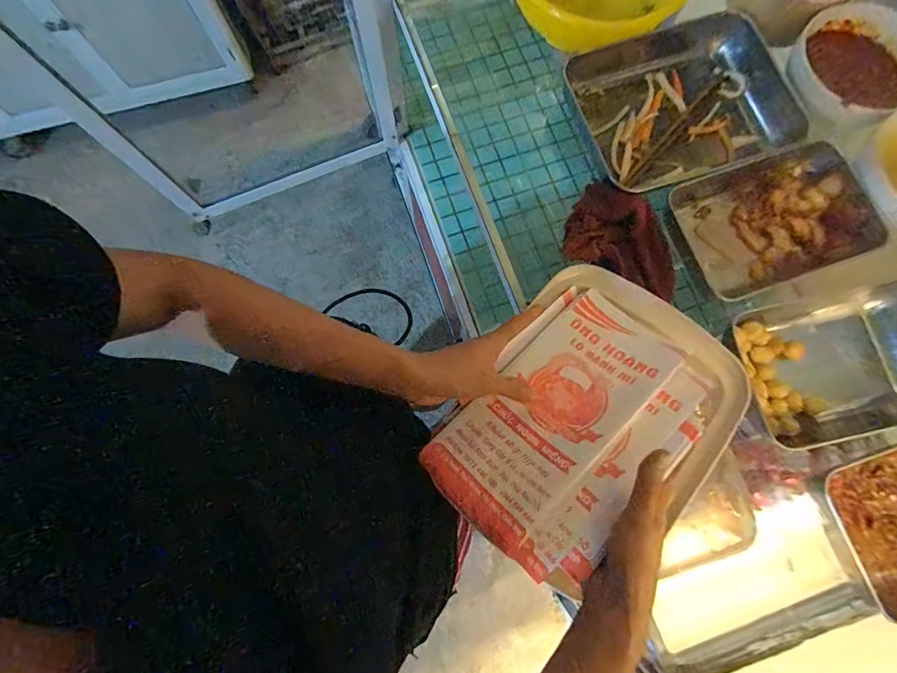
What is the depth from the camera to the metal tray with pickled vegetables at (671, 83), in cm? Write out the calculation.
Edge pixels: (583, 139), (782, 75)
True span across the view ≈ 26.7 cm
Apparent span = √((782 − 583)² + (139 − 75)²) = 209 px
Focal length ≈ 440 px
Distance from the camera = focal length × true span / apparent span = 440 × 26.7 / 209 = 56.2 cm
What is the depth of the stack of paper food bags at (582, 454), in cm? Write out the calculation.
Edge pixels: (657, 333), (488, 540)
True span across the view ≈ 25.5 cm
Apparent span = √((657 − 488)² + (540 − 333)²) = 267 px
Distance from the camera = focal length × true span / apparent span = 440 × 25.5 / 267 = 42.0 cm
